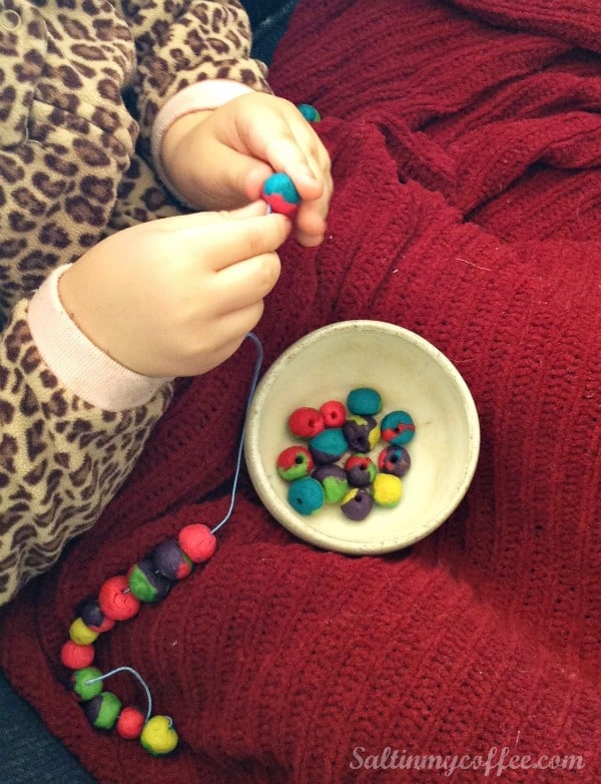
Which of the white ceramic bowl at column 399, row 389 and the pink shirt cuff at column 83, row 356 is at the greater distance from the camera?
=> Of the white ceramic bowl at column 399, row 389 and the pink shirt cuff at column 83, row 356, the camera is farther from the white ceramic bowl.
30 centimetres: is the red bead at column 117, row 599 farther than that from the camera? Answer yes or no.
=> Yes
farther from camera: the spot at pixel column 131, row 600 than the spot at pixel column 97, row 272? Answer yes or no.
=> Yes
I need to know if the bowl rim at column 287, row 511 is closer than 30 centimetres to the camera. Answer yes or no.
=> No
